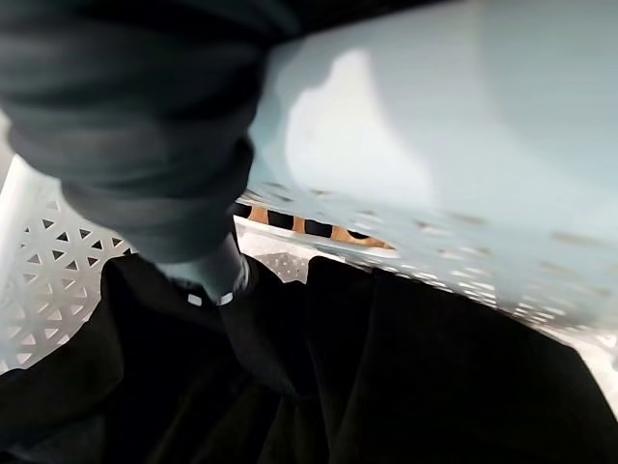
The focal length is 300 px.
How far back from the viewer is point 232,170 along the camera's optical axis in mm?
69

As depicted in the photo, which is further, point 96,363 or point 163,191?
point 96,363

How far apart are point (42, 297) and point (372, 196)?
0.19 m

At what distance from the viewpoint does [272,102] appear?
61 millimetres

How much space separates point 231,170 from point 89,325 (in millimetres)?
117

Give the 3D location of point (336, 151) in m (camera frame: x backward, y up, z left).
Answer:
(-0.058, 0.018, -0.008)

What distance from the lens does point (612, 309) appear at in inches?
3.02

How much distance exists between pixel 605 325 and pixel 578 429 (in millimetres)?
45

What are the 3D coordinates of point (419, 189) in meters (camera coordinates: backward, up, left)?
(-0.055, 0.010, -0.022)

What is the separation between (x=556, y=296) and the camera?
83 millimetres

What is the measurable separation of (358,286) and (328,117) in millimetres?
89

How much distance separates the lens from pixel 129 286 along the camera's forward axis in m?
0.13

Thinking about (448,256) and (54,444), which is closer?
(448,256)

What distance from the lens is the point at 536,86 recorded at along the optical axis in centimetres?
3.7

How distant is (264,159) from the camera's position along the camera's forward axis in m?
0.07

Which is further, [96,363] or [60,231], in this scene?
[60,231]

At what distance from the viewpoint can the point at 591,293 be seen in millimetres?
73
